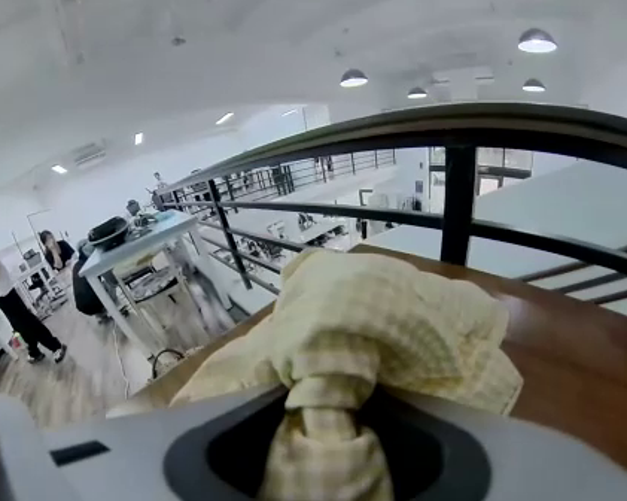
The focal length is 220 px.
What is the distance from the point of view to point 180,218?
1.46 m

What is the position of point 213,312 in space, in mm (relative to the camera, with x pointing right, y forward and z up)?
(-806, 1699, -481)

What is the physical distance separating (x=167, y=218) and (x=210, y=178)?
24.79 inches

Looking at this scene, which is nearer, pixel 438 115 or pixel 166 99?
pixel 438 115

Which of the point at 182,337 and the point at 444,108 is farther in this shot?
the point at 182,337

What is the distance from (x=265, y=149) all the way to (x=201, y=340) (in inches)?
51.52

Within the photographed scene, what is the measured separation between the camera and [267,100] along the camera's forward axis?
4287 mm

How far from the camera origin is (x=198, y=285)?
2181 mm

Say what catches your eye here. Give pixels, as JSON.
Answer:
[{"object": "cloth", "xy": [376, 321]}]

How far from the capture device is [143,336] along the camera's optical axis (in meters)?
1.57

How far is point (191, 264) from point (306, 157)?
7.790ft

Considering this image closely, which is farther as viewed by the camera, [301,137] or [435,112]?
[301,137]

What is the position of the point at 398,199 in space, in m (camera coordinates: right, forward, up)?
(3.276, 8.419, 2.061)

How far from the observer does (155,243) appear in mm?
1233

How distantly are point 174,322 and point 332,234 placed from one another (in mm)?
5415

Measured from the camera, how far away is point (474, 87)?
404.1cm

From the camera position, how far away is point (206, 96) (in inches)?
138.53

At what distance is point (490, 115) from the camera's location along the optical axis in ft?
0.95
